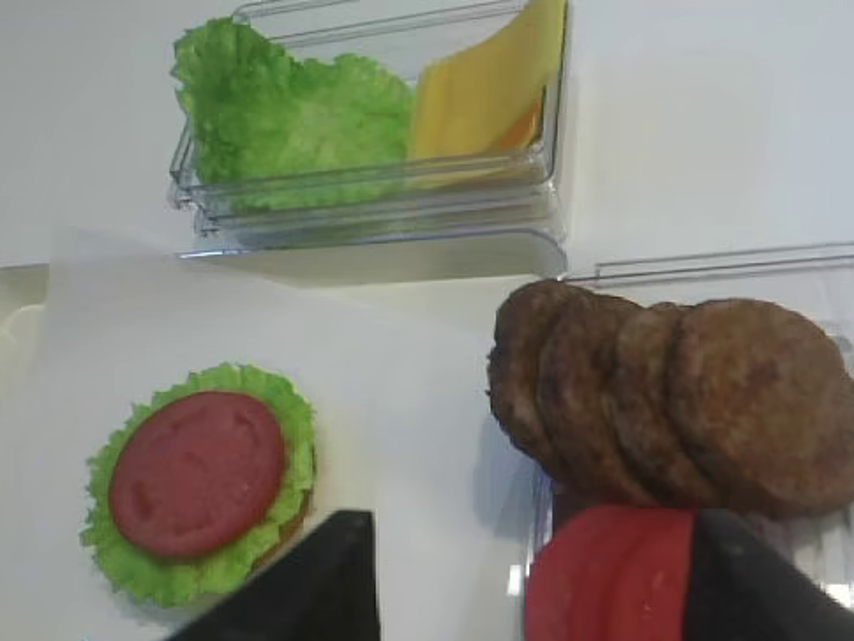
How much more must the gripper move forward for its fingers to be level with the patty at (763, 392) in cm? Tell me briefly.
Still 20.7 cm.

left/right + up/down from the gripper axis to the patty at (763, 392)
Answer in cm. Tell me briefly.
You'd move 9.1 cm right and 5.3 cm down.

